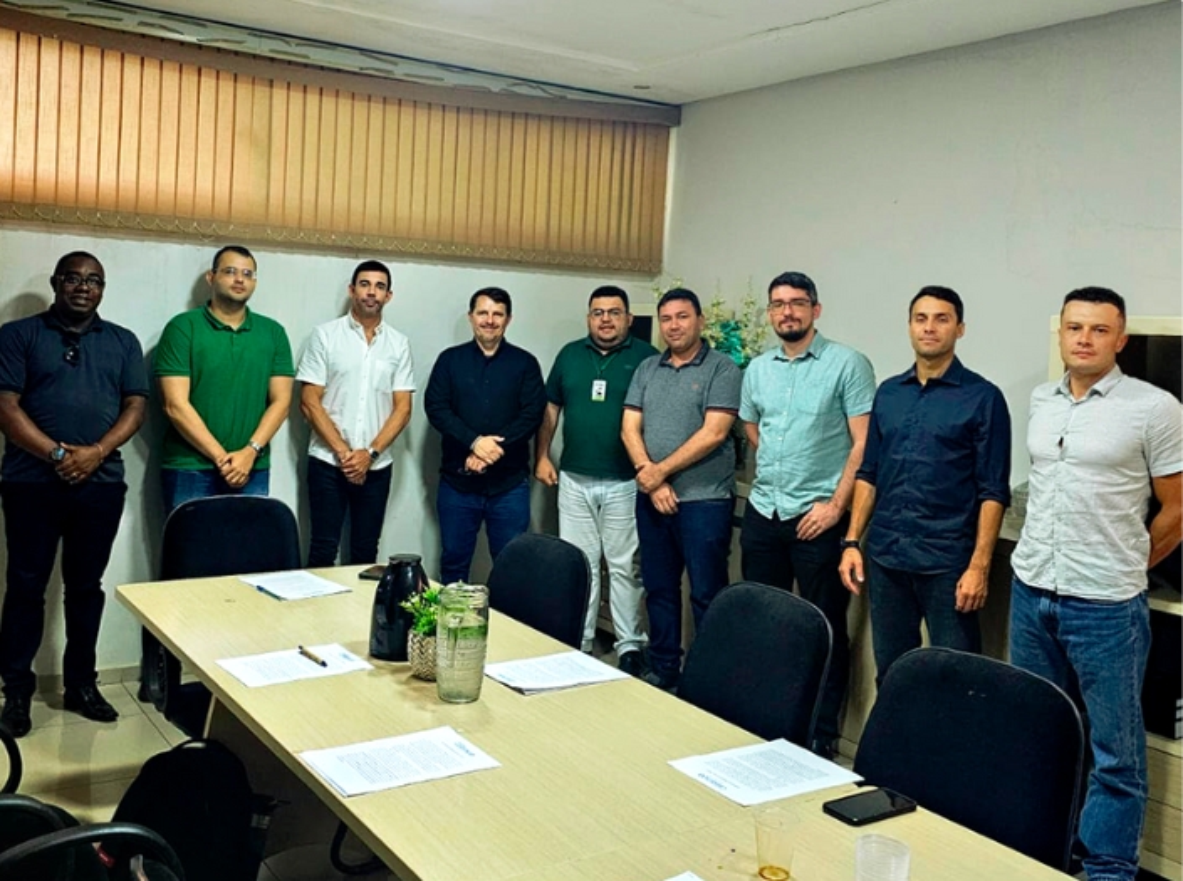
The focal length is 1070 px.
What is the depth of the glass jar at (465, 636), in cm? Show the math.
Edges: (464, 583), (457, 703)
True span ≈ 24.9 cm
Apparent span = √((464 − 457)² + (703 − 583)²) = 120 px
Depth = focal length × true span ÷ apparent span = 1070 × 24.9 ÷ 120 = 222.0 cm
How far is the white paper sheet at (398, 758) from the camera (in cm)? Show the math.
Edges: (298, 757), (499, 766)
True span ≈ 35.7 cm
Apparent span = √((499 − 298)² + (766 − 757)²) = 201 px
Depth = focal length × true span ÷ apparent span = 1070 × 35.7 ÷ 201 = 190.0 cm
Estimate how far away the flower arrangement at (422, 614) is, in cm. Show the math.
Edges: (431, 585), (431, 636)
True span ≈ 11.0 cm
Apparent span = 636 − 585 = 51 px
Depth = focal length × true span ÷ apparent span = 1070 × 11.0 ÷ 51 = 230.8 cm
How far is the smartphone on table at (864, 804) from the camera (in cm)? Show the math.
Edges: (822, 807), (917, 806)
True span ≈ 15.7 cm
Apparent span = √((917 − 822)² + (807 − 806)²) = 95 px
Depth = focal length × true span ÷ apparent span = 1070 × 15.7 ÷ 95 = 176.8 cm
